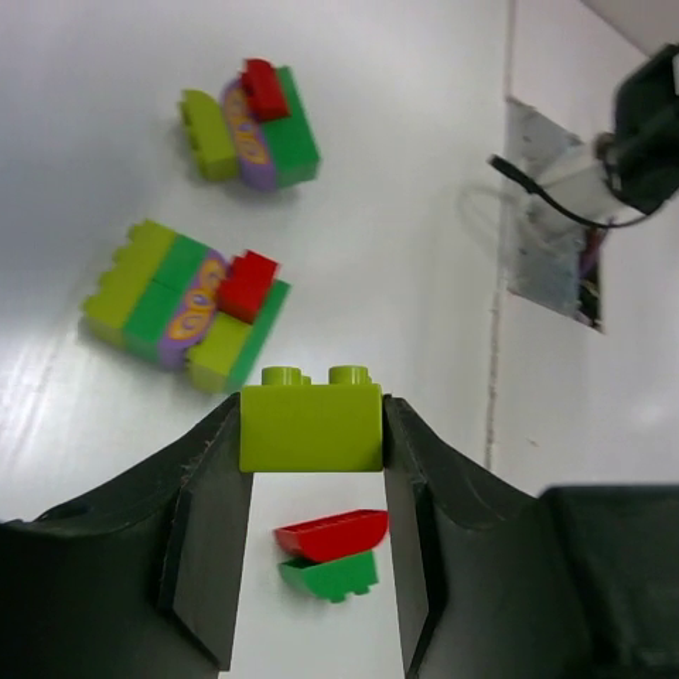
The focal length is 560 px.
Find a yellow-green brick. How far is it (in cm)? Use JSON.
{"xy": [106, 310], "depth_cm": 27.4}
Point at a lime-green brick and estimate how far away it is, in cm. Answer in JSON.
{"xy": [302, 425], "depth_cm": 12.2}
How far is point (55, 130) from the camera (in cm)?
31.1
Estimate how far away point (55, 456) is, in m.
0.277
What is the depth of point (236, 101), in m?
0.328
